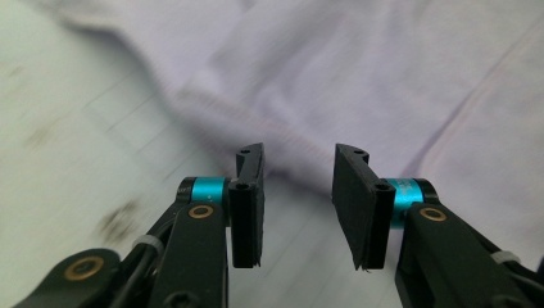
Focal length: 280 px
the hem near (257, 122) depth value ... 6.6 inches
depth reading for the spot at pixel (308, 249) ... 5.4 inches
camera distance difference the spot at pixel (406, 14) vs the spot at pixel (327, 109) ... 1.8 inches
